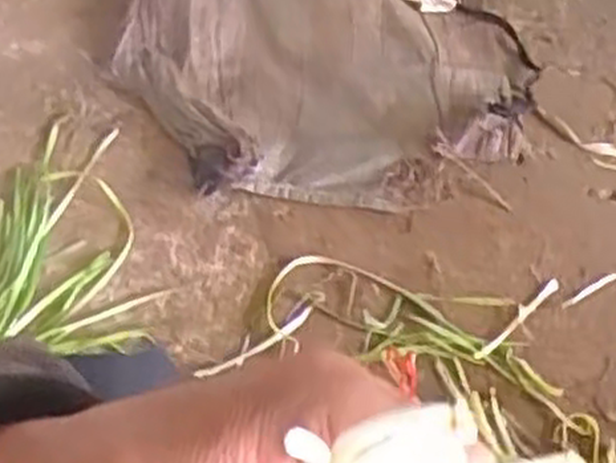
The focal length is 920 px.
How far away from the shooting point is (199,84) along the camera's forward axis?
1165 mm

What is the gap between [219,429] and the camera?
213 mm

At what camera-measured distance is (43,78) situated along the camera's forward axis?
1159 mm

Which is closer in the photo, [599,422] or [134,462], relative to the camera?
[134,462]

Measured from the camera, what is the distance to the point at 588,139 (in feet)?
3.597

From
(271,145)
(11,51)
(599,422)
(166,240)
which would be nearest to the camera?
(599,422)

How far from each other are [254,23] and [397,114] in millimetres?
239

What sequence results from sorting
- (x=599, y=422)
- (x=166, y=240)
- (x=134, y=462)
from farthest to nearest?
(x=166, y=240), (x=599, y=422), (x=134, y=462)

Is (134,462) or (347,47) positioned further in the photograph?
(347,47)

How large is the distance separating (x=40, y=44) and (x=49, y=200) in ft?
0.954

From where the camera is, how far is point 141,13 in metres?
1.208

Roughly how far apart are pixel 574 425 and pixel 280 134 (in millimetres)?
476

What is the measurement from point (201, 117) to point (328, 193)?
0.173m

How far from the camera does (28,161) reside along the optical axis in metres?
1.048

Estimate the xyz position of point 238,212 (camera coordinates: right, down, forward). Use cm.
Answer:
(-7.6, -2.1, 101.8)

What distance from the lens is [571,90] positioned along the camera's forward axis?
1.210 m

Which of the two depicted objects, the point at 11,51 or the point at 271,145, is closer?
the point at 271,145

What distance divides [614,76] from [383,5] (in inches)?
12.88

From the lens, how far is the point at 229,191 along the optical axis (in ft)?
3.353

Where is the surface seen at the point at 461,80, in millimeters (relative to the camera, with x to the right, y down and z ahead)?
(200, -197, 1184)

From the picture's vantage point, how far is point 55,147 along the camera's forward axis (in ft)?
3.506

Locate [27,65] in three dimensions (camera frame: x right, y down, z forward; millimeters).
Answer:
(-356, -212, 1180)

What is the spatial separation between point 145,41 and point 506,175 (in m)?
0.494
